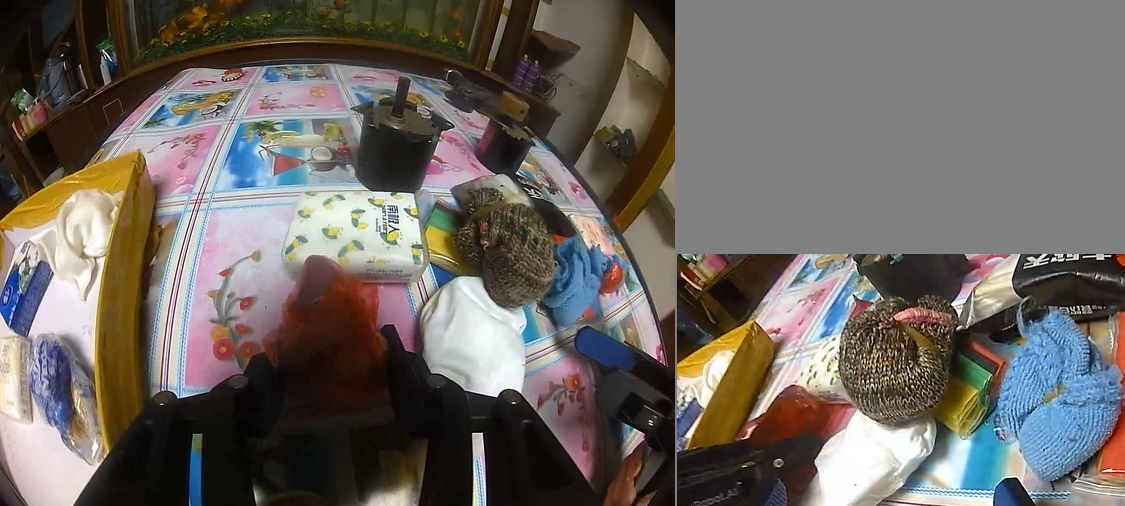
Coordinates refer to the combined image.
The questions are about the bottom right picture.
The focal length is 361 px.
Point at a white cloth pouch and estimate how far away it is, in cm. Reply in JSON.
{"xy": [859, 480], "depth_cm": 16.1}
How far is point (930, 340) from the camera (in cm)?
16.6
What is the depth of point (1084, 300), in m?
0.155
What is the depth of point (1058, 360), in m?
0.117
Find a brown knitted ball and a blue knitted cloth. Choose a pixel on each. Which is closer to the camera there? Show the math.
Brown knitted ball: pixel (895, 362), depth ~ 15.4 cm
Blue knitted cloth: pixel (1059, 398), depth ~ 11.3 cm
Depths: 11.3 < 15.4
Answer: blue knitted cloth
